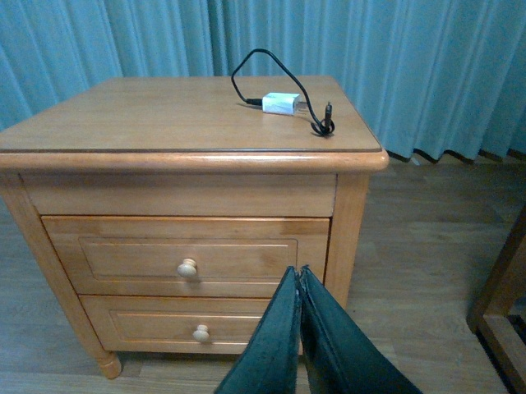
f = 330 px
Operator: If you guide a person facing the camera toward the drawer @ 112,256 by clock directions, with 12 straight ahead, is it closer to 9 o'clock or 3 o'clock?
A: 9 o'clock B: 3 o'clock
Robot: B
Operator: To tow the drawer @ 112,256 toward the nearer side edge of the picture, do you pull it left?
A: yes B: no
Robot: A
